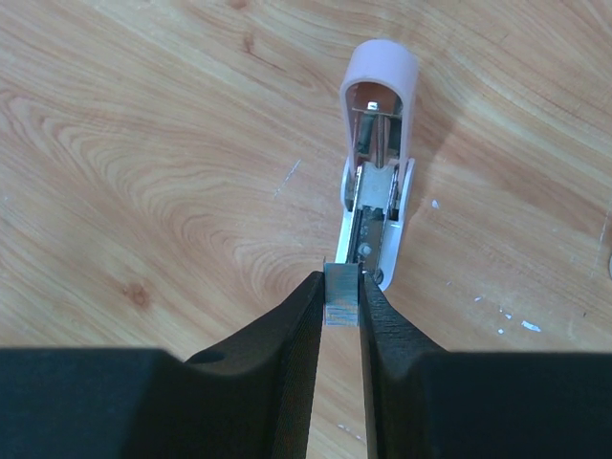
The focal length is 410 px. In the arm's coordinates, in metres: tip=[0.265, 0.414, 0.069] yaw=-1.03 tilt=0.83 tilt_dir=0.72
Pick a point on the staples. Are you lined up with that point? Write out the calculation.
Staples: pixel (341, 301)
Spot straight below the gripper: (340, 281)
Error right in the image: about 0.000 m
Error up in the image: about -0.007 m
Image right, in the arm's axes = (cos(yaw), sin(yaw)) = (cos(-1.03), sin(-1.03)) = (0.515, -0.857)
Image up, in the arm's axes = (-sin(yaw), cos(yaw)) = (0.857, 0.515)
Move = error right * image right + error up * image up = 0.000 * (0.515, -0.857) + (-0.007) * (0.857, 0.515) = (-0.006, -0.004) m
Target = tip + move = (0.265, 0.414) + (-0.006, -0.004) = (0.259, 0.410) m
Length of the move = sqrt((-0.006)^2 + (-0.004)^2) = 0.007 m
Lined up (within 0.02 m)? 0.007 < 0.02, so yes
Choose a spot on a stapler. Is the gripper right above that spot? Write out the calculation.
Stapler: pixel (373, 182)
Spot straight below the gripper: (340, 281)
Error right in the image: about 0.008 m
Error up in the image: about 0.036 m
Image right, in the arm's axes = (cos(yaw), sin(yaw)) = (cos(-1.03), sin(-1.03)) = (0.515, -0.857)
Image up, in the arm's axes = (-sin(yaw), cos(yaw)) = (0.857, 0.515)
Move = error right * image right + error up * image up = 0.008 * (0.515, -0.857) + 0.036 * (0.857, 0.515) = (0.035, 0.012) m
Target = tip + move = (0.265, 0.414) + (0.035, 0.012) = (0.300, 0.426) m
Length of the move = sqrt(0.035^2 + 0.012^2) = 0.037 m
Lined up (within 0.02 m)? 0.037 >= 0.02, so no
